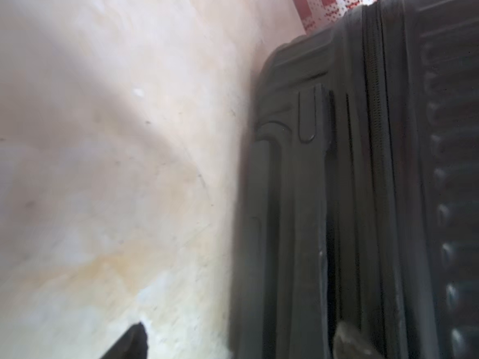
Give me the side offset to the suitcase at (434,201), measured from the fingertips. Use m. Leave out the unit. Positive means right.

+0.11

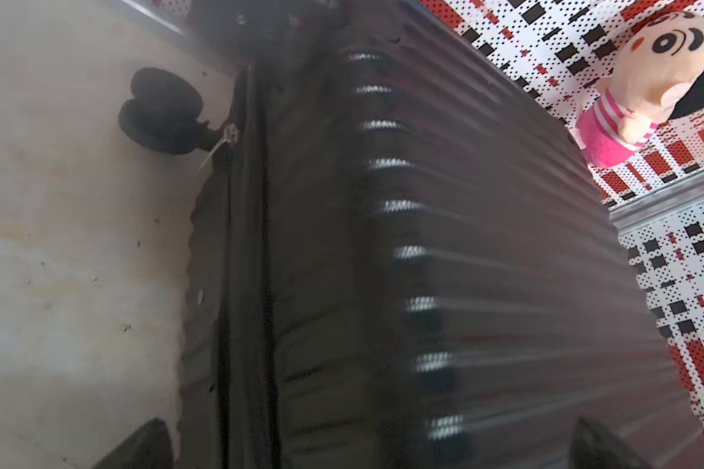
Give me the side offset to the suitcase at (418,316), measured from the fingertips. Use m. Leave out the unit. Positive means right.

+0.02

